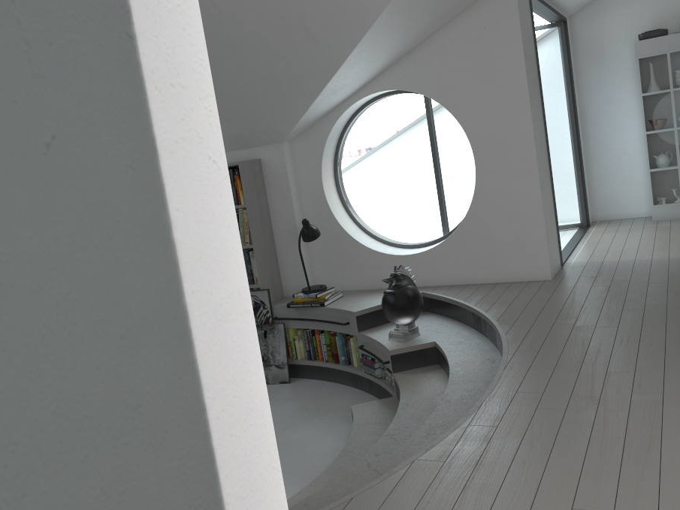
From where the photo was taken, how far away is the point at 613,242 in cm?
662

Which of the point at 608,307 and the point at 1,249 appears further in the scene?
the point at 608,307

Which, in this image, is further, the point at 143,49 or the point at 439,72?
the point at 439,72

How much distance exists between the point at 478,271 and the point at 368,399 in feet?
4.71

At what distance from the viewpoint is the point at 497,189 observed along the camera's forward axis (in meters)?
5.51

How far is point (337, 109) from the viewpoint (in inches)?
237

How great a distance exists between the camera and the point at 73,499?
79 cm

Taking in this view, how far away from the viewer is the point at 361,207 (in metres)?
26.7

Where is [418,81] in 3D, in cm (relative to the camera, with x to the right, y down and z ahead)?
(67, -148, 562)

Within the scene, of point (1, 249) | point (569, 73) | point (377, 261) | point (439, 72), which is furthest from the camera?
point (569, 73)

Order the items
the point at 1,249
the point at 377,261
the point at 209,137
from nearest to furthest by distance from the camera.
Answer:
1. the point at 1,249
2. the point at 209,137
3. the point at 377,261

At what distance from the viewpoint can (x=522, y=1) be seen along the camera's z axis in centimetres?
531

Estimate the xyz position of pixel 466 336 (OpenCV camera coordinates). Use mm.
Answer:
(925, 599, 4893)

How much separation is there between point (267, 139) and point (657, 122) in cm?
2505

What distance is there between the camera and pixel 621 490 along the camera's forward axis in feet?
7.56

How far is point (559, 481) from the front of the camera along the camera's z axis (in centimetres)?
242

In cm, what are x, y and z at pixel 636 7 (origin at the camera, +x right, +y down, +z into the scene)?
(335, -279, 741)

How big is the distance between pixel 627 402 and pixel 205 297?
2.52m

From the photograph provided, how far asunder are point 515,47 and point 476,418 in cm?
331

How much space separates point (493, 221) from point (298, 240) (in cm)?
169

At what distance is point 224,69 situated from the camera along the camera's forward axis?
205 inches

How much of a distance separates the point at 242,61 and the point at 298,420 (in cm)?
281
